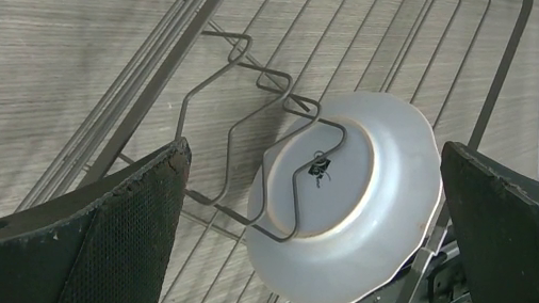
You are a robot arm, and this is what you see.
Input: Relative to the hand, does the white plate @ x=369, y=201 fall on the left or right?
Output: right
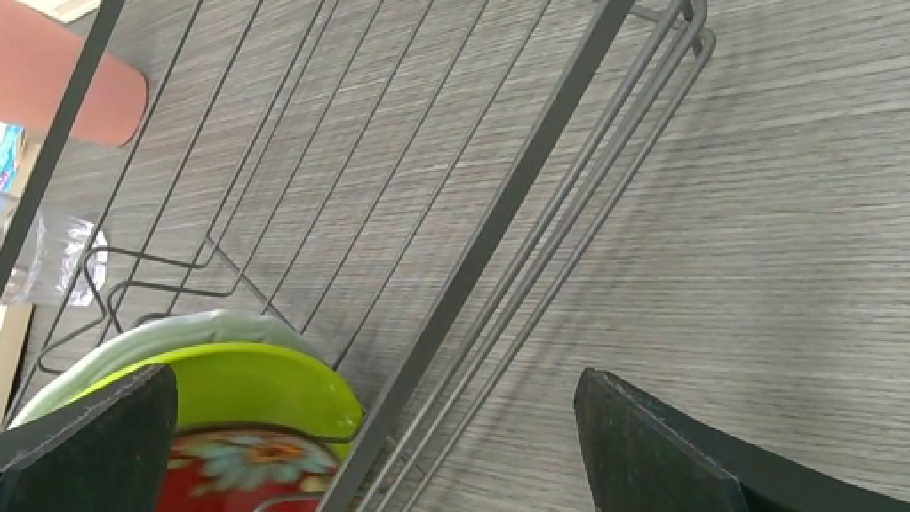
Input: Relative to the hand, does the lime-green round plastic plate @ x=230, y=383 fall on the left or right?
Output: left
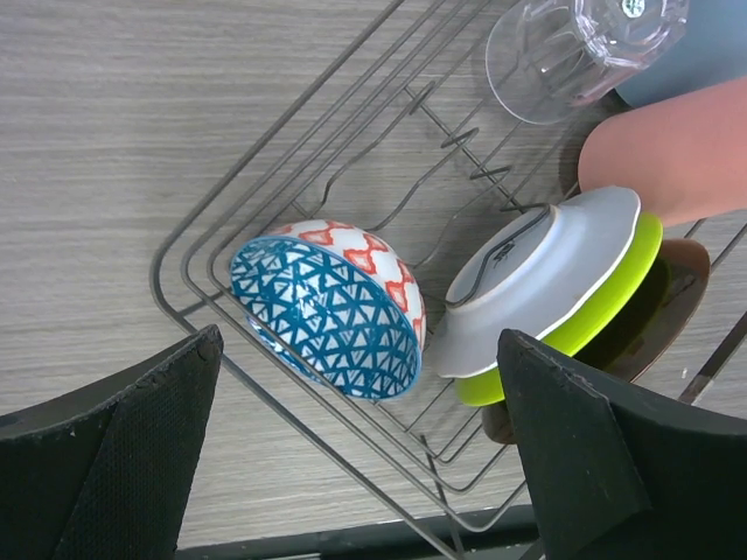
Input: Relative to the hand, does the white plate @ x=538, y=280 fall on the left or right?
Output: right
